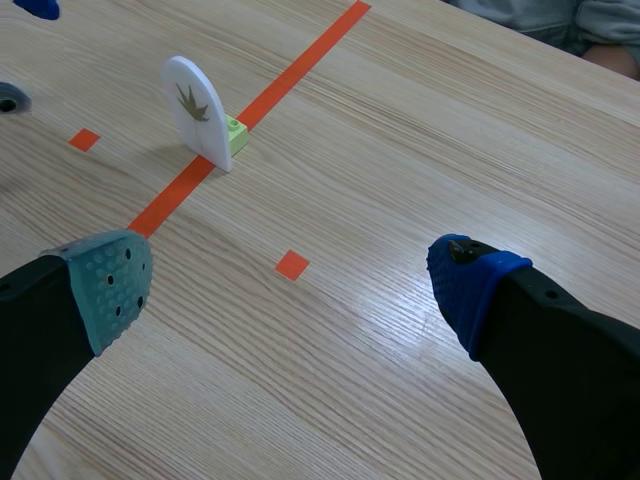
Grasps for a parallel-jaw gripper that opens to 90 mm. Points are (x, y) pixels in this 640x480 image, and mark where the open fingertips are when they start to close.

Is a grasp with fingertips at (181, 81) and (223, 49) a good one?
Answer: No

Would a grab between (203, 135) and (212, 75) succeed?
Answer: Yes

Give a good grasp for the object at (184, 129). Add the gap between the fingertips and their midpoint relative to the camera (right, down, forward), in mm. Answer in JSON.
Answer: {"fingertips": [[158, 74], [232, 125]], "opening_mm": 79, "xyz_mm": [-98, -103, 288]}

